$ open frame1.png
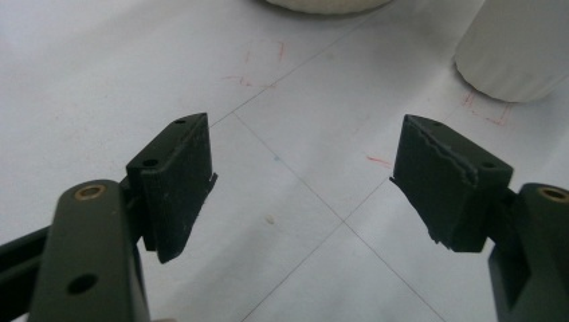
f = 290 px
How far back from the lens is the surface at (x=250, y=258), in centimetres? 14cm.
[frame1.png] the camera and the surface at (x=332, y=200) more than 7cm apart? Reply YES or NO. YES.
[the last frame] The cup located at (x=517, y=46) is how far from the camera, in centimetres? 15cm.
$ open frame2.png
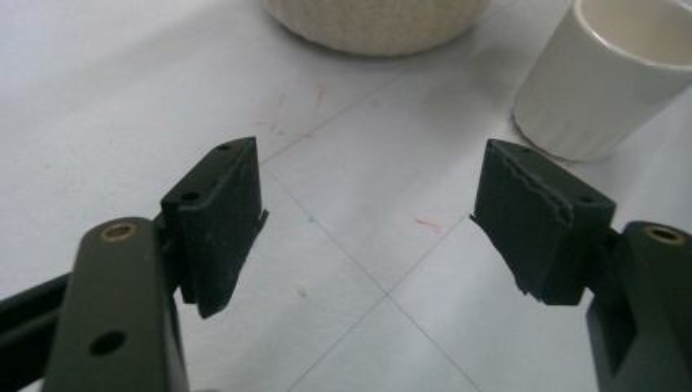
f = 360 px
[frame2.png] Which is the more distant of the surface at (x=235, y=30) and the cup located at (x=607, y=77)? The surface at (x=235, y=30).
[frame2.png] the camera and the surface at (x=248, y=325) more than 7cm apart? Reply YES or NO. YES.
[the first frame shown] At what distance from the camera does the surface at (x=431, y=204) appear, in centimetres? 9cm.
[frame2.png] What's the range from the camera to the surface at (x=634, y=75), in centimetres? 15cm.
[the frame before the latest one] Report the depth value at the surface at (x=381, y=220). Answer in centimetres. 15cm.
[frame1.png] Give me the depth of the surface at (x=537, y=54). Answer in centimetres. 15cm.
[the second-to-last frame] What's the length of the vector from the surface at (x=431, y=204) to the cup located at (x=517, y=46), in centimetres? 12cm.
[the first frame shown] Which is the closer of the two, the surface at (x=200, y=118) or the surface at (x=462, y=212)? The surface at (x=462, y=212).
